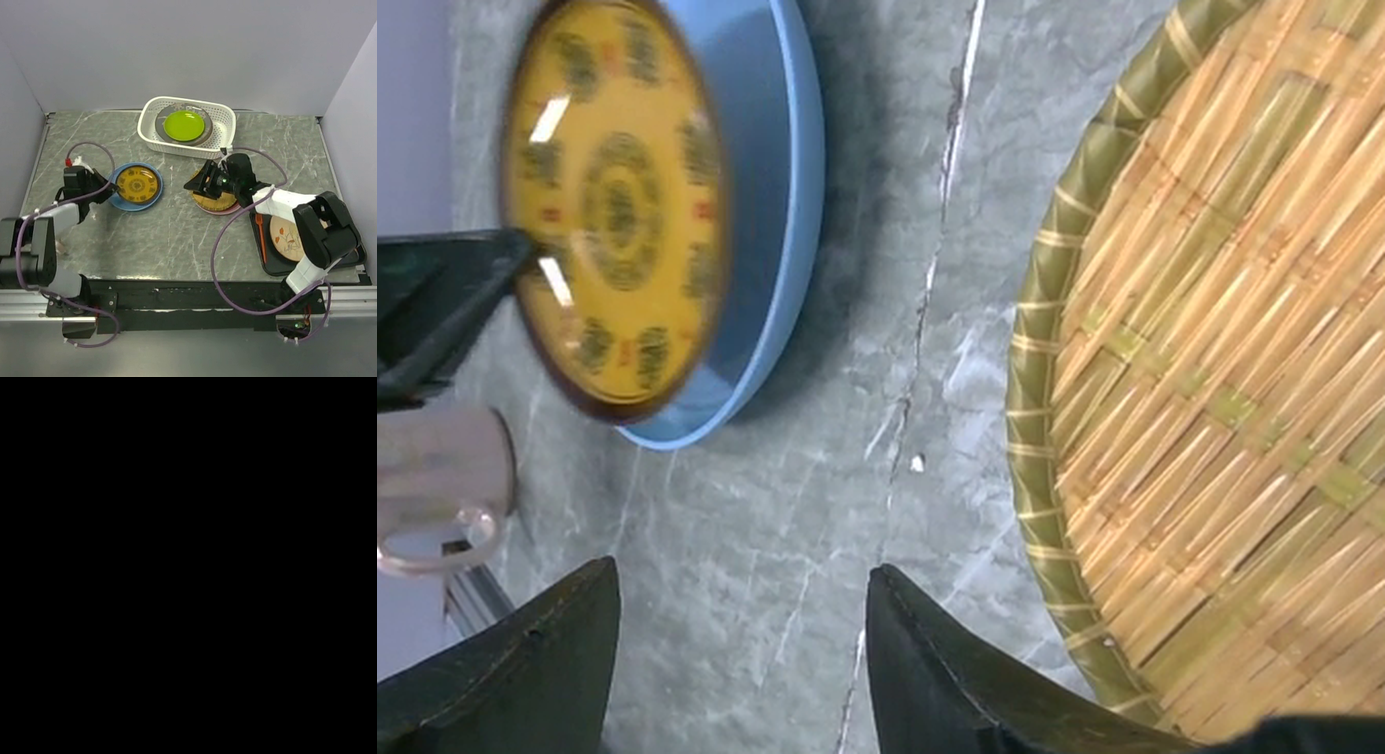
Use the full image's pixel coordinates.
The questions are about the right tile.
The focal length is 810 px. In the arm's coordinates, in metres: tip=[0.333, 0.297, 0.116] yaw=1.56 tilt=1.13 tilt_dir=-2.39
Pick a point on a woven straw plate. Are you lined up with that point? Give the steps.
Woven straw plate: pixel (1243, 386)
Where the gripper would land if it went straight down: (1078, 518)
Offset right in the picture ≈ 0.049 m
Offset up in the picture ≈ 0.036 m
Picture right, in the arm's axes = (cos(yaw), sin(yaw)) = (cos(1.56), sin(1.56)) = (0.011, 1.000)
Picture up, in the arm's axes = (-sin(yaw), cos(yaw)) = (-1.000, 0.011)
Move = offset right · picture right + offset up · picture up = 0.049 · (0.011, 1.000) + 0.036 · (-1.000, 0.011) = (-0.035, 0.049) m
Target = tip + move = (0.333, 0.297) + (-0.035, 0.049) = (0.298, 0.346) m
Length of the move = √((-0.035)² + 0.049²) = 0.060 m
Lined up (within 0.02 m)? 0.060 ≥ 0.02, so no
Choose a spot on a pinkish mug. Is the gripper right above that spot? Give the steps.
Pinkish mug: pixel (413, 488)
Where the gripper would land if it went straight down: (1078, 518)
Offset right in the picture ≈ -0.437 m
Offset up in the picture ≈ -0.049 m, after correcting for the viewing angle (in raw pixels, the point is above the landing spot)
Picture right, in the arm's axes = (cos(yaw), sin(yaw)) = (cos(1.56), sin(1.56)) = (0.011, 1.000)
Picture up, in the arm's axes = (-sin(yaw), cos(yaw)) = (-1.000, 0.011)
Move = offset right · picture right + offset up · picture up = -0.437 · (0.011, 1.000) + (-0.049) · (-1.000, 0.011) = (0.044, -0.438) m
Target = tip + move = (0.333, 0.297) + (0.044, -0.438) = (0.377, -0.141) m
Length of the move = √(0.044² + (-0.438)²) = 0.440 m
Lined up (within 0.02 m)? 0.440 ≥ 0.02, so no
